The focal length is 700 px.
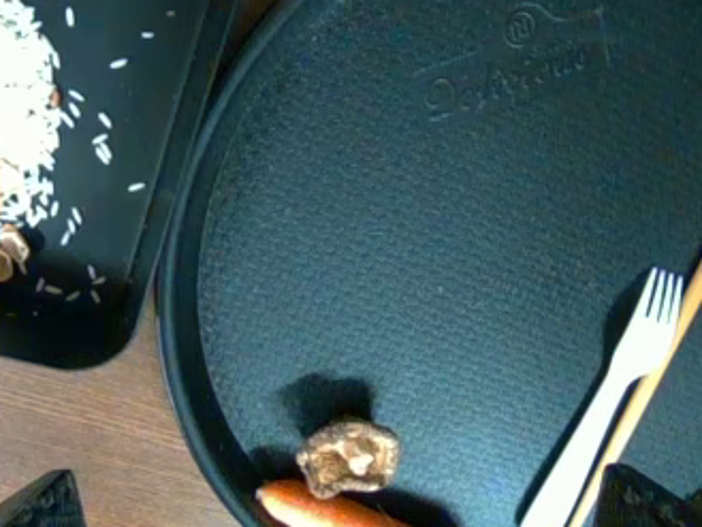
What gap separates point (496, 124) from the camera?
29.7 cm

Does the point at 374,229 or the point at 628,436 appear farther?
the point at 628,436

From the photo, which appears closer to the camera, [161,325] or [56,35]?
[56,35]

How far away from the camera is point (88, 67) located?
26.2 centimetres

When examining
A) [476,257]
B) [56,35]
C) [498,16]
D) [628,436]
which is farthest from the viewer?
[628,436]

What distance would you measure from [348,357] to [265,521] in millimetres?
86

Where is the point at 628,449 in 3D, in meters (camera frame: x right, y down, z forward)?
(0.146, 0.098, 0.366)

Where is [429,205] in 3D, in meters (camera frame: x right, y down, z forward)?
(0.034, -0.025, 0.304)

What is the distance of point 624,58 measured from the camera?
296mm

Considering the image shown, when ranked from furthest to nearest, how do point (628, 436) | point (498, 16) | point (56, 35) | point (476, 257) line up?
1. point (628, 436)
2. point (476, 257)
3. point (498, 16)
4. point (56, 35)

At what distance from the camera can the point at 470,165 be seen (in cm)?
30.1

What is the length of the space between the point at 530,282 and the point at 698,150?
97 millimetres

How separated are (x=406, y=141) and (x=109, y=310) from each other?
143 millimetres

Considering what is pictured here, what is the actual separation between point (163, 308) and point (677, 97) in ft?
0.792

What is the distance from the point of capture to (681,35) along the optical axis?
297 mm

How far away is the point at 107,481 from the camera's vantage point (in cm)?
32.4

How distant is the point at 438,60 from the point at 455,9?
0.068 ft

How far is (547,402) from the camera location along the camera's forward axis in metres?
0.348

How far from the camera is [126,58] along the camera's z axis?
10.37 inches

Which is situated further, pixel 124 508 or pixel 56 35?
pixel 124 508

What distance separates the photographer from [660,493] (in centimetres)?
8.2

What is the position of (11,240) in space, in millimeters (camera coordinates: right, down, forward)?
(-136, -9, 276)

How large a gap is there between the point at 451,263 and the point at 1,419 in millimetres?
213
